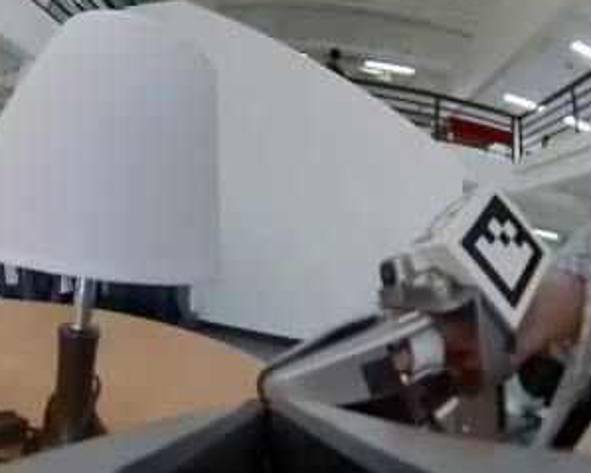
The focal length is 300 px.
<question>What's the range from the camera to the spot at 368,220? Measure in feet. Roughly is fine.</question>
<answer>8</answer>
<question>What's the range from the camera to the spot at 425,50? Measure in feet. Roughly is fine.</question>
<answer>17</answer>
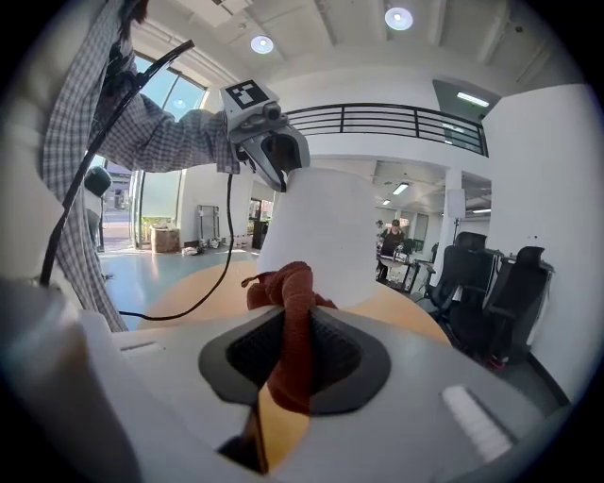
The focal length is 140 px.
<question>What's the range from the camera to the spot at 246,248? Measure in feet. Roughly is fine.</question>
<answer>14</answer>
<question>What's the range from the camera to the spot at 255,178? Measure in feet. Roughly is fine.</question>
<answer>15</answer>
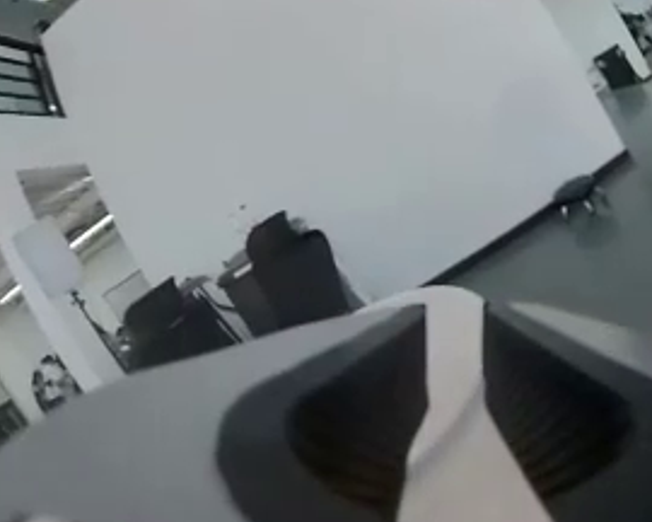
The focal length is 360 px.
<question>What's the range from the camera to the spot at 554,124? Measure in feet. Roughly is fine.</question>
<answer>7</answer>
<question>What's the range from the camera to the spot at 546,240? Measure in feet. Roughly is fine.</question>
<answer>7</answer>
